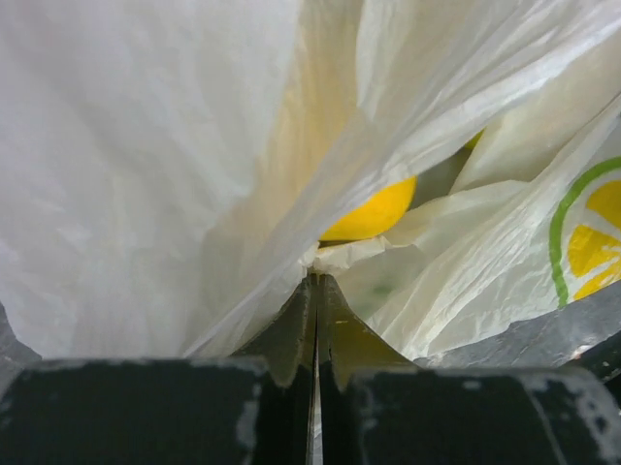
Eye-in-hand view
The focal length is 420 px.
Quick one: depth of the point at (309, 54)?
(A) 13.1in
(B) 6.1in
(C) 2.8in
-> B
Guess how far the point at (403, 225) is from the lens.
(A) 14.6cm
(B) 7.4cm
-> A
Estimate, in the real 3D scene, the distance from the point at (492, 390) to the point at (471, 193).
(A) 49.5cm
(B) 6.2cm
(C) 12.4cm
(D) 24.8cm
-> C
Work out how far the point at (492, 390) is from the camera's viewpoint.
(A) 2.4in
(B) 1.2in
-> B
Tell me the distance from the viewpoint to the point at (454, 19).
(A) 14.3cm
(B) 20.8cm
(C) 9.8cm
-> A
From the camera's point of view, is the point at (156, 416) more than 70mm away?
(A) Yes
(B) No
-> B
